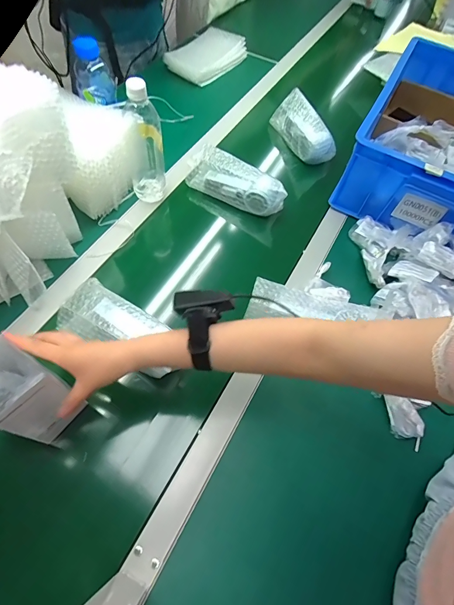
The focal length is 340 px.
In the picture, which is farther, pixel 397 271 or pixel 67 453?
pixel 67 453

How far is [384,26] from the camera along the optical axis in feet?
4.004

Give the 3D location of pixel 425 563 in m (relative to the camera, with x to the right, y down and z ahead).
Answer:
(0.208, 0.275, 0.358)

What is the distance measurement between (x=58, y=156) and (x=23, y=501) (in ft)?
2.008

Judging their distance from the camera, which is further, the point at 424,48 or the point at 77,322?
the point at 424,48

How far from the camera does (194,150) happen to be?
0.699 m

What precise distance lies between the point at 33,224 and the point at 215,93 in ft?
2.266

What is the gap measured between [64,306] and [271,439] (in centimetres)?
38.9

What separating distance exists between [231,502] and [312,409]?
188 millimetres

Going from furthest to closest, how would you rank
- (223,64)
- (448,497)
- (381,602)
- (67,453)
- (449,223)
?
(223,64) → (67,453) → (449,223) → (381,602) → (448,497)

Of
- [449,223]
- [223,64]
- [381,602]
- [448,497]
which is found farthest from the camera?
[223,64]

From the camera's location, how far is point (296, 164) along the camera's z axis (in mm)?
833

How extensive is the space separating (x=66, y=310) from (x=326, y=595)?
544 millimetres

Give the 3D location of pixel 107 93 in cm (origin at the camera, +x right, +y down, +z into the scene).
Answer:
(-24.0, -41.9, 68.3)

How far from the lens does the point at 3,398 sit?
36.1 centimetres

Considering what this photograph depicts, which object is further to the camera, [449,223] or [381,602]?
[449,223]

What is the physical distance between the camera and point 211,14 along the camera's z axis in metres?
1.080

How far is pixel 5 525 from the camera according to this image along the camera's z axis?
1.961ft

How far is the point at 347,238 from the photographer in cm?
69.2

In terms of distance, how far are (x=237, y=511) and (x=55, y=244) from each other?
0.515m

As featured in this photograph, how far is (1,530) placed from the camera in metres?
0.590

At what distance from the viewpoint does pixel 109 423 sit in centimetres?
71.6

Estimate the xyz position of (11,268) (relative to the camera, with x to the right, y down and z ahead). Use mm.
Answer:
(-335, -52, 529)
